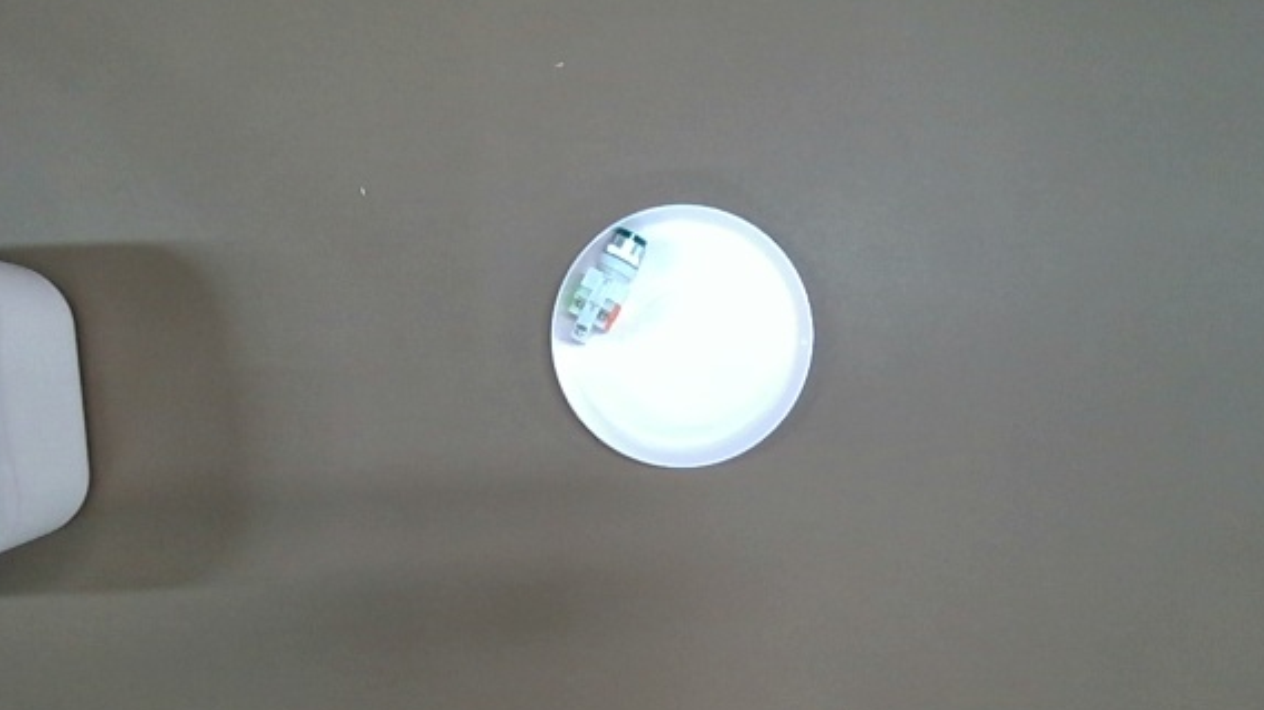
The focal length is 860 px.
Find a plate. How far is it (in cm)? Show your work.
Position in the image: (699, 363)
Edge pixels: (683, 205), (683, 466)
Span in the image = 466 - 205 = 261 px
Physical span ≈ 18.5 cm
Distance = focal length × physical span / span in the image = 860 × 18.5 / 261 = 61.0 cm
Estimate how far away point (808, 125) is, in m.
0.610
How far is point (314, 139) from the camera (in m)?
0.618
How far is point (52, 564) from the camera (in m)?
0.649
